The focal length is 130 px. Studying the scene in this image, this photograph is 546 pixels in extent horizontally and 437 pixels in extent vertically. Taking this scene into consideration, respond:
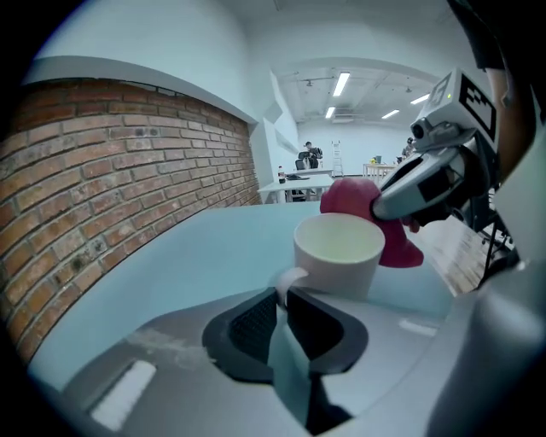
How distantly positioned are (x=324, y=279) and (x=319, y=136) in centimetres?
530.0

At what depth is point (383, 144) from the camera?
11.830 feet

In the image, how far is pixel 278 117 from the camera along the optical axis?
1.269 m

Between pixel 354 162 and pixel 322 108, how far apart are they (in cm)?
225.4

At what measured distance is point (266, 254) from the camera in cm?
24.2

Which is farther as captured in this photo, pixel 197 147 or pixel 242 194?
pixel 242 194

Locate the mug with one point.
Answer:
(339, 255)

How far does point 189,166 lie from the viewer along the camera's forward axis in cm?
56.7

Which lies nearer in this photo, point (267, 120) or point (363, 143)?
point (267, 120)

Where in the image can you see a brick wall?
(119, 178)

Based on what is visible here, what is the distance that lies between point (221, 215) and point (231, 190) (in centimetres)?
48.5

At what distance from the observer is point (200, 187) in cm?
64.7

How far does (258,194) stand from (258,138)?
1.932 ft

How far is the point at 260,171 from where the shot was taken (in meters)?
1.325

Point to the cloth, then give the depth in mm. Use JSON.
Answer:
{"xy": [367, 213], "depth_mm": 114}

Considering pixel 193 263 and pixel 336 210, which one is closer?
pixel 336 210

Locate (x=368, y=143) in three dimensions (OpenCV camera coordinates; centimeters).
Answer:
(338.8, -297.4, 379.5)

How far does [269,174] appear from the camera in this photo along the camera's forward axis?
1.320 meters

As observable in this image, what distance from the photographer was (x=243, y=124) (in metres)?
1.060

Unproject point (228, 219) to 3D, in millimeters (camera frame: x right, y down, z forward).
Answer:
(-178, -13, 453)
